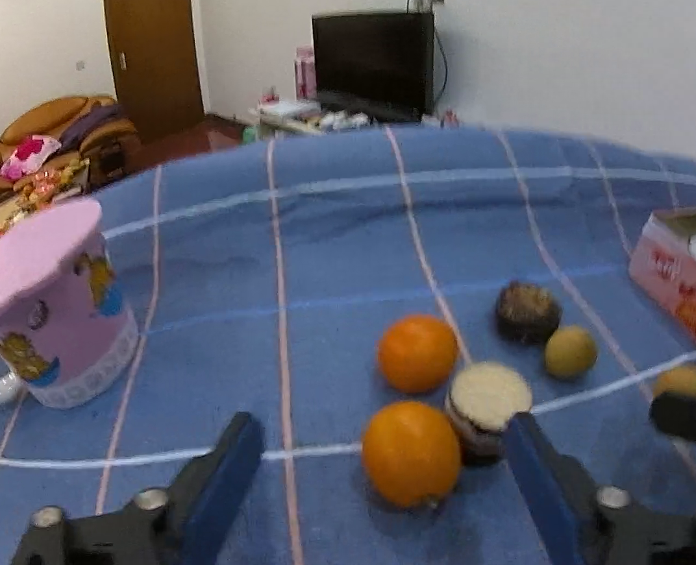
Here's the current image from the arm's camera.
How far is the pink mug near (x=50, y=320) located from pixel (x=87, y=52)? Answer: It comes to 417.1 cm.
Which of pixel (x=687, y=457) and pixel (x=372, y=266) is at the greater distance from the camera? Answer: pixel (x=372, y=266)
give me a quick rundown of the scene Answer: Gripper fingers reach over a cloth-covered surface with two orange fruits, a few other small round items, a pink cup-like container on the left and a pinkish box on the right. Behind it is a room with a TV, a wooden door and a brown sofa.
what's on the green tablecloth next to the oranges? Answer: The cloth is actually blue with pale and pinkish lines, and a round pale-topped item with dark sides sits by the oranges.
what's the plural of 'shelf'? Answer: shelves
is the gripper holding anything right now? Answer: No, the fingers are open with nothing held between them.
